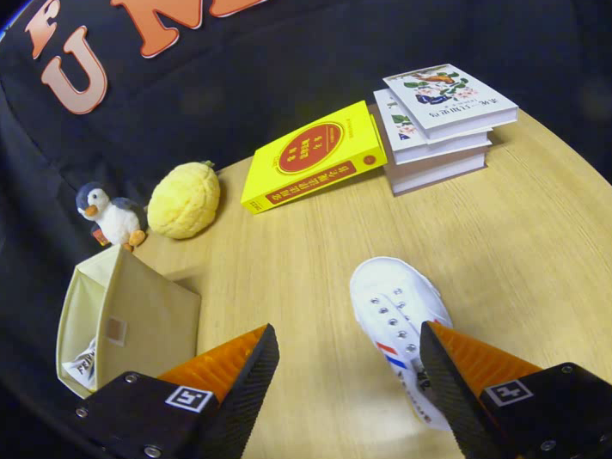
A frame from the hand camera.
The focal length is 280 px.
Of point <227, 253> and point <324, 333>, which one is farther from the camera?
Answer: point <227, 253>
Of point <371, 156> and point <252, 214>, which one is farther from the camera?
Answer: point <252, 214>
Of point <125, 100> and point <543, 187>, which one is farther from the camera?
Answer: point <125, 100>
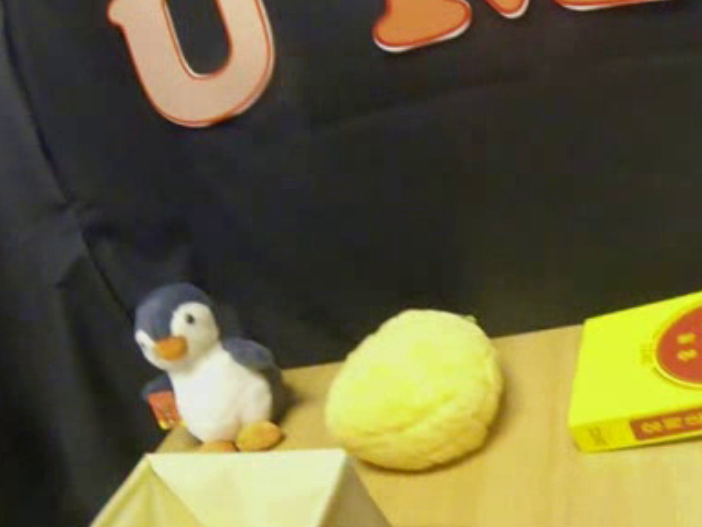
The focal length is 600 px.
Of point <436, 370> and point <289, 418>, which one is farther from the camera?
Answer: point <289, 418>
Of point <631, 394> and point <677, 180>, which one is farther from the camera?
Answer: point <677, 180>
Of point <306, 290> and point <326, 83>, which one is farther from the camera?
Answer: point <306, 290>
